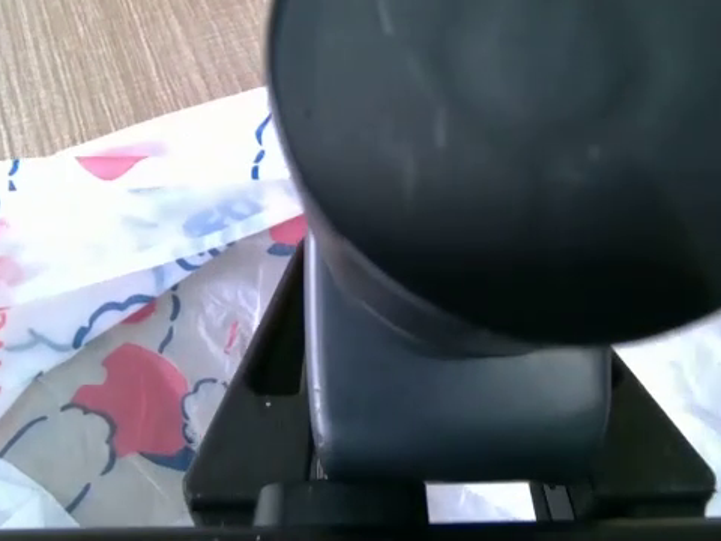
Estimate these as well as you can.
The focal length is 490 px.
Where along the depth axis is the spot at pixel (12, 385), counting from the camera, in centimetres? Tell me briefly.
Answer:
Relative to the camera, the spot at pixel (12, 385) sits at a depth of 18.1cm.
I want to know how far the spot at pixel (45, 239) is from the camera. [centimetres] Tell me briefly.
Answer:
Seen from the camera, the spot at pixel (45, 239) lies at a depth of 16.8cm.
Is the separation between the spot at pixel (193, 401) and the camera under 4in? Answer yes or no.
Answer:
no
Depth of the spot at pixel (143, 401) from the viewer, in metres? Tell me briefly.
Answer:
Measured from the camera, the spot at pixel (143, 401) is 0.185m away.
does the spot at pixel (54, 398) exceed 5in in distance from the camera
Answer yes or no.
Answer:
yes
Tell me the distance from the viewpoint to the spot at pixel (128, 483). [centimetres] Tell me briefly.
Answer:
Seen from the camera, the spot at pixel (128, 483) lies at a depth of 17.7cm.
